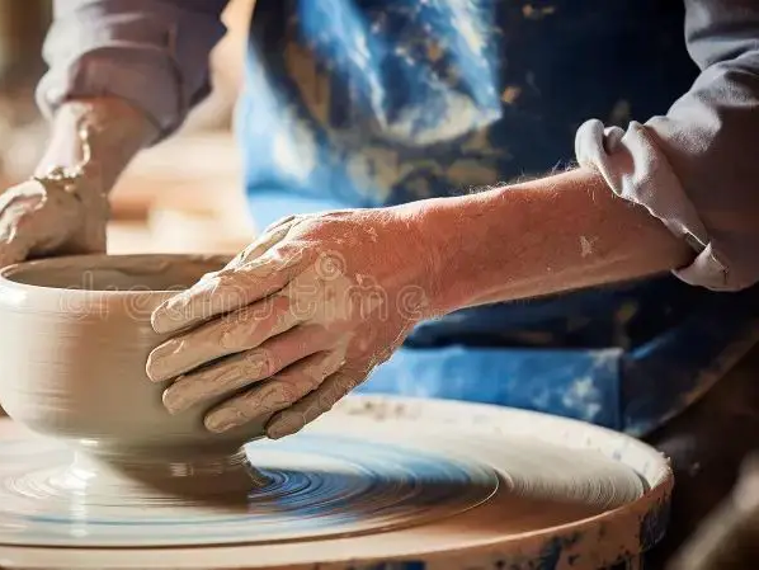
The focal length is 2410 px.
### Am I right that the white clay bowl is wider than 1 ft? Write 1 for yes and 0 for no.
0

